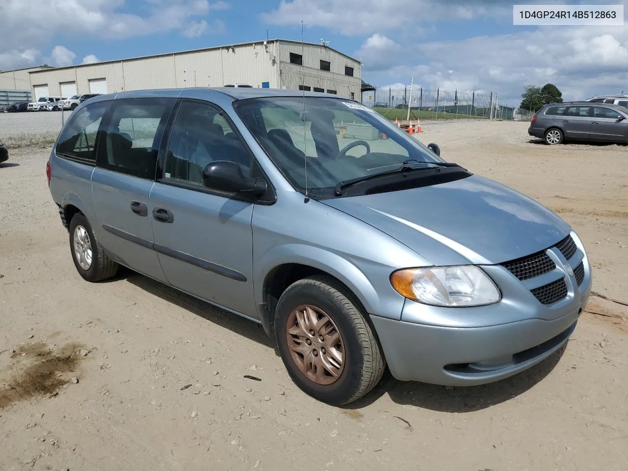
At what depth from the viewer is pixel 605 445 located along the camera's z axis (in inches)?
105

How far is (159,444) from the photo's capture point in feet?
9.17

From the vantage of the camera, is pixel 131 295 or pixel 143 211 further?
pixel 131 295

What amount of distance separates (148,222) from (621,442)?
3.39 meters

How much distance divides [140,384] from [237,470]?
3.67ft

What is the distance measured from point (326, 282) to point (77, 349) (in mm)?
2176

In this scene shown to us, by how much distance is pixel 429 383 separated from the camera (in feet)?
10.6

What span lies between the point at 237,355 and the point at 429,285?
172 cm

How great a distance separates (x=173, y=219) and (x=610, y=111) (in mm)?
17542

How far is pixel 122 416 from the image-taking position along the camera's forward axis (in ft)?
10.0

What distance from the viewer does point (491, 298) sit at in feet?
8.43

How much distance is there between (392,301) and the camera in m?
2.60

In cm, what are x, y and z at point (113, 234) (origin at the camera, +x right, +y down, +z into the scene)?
(-175, -1, 452)

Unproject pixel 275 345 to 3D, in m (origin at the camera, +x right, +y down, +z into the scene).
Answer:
(-0.28, 0.82, 3.86)

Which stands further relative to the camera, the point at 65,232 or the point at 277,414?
the point at 65,232

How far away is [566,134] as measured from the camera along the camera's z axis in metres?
17.7

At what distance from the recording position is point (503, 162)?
525 inches

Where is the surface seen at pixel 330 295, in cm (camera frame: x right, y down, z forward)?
(9, 33, 283)

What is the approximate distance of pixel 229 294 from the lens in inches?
140

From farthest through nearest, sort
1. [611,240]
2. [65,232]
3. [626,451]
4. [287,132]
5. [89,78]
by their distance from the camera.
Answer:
[89,78]
[65,232]
[611,240]
[287,132]
[626,451]

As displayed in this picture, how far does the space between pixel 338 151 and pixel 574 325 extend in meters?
1.86

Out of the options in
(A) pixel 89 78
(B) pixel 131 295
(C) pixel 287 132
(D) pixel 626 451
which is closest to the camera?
(D) pixel 626 451
